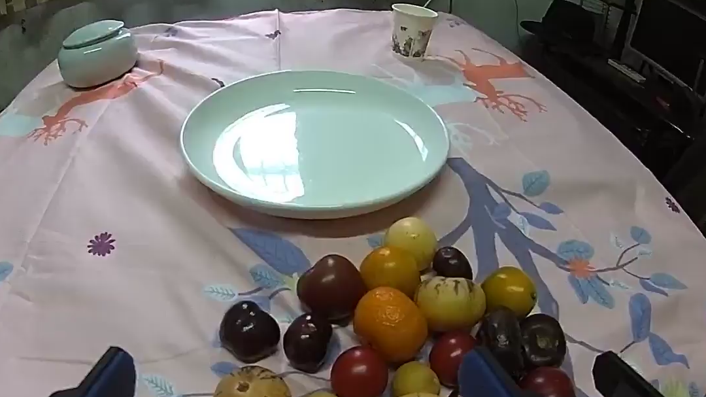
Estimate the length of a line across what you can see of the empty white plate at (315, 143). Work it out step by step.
Physical size ≈ 24.9 cm
Edge pixels: (180, 144), (450, 144)
Apparent size = 450 - 180 = 270 px
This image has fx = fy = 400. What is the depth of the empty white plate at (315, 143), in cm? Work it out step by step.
Distance = focal length · physical size / apparent size = 400 · 24.9 / 270 = 36.9 cm
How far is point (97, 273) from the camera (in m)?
0.28
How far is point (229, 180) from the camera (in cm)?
35.0
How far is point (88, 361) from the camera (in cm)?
23.0
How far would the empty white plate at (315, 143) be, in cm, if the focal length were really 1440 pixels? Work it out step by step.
Distance = focal length · physical size / apparent size = 1440 · 24.9 / 270 = 132.8 cm
